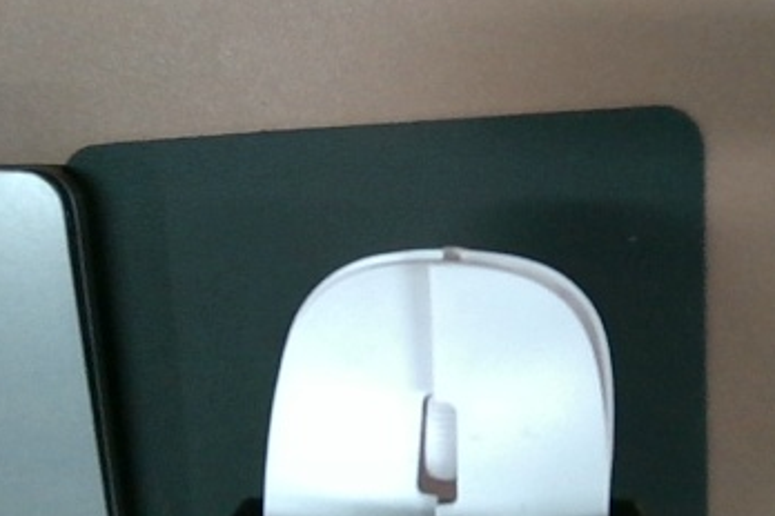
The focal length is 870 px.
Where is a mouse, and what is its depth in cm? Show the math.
Pixel: (437, 479)
Endpoints: (263, 508), (606, 508)
Size in the image = 606 - 263 = 343 px
True size: about 5.7 cm
Distance = focal length * true size / size in the image = 870 * 5.7 / 343 = 14.5 cm
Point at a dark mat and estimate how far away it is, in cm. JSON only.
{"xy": [194, 279], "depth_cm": 22.5}
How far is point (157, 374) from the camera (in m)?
0.231
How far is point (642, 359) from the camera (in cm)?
22.5
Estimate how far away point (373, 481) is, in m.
0.141
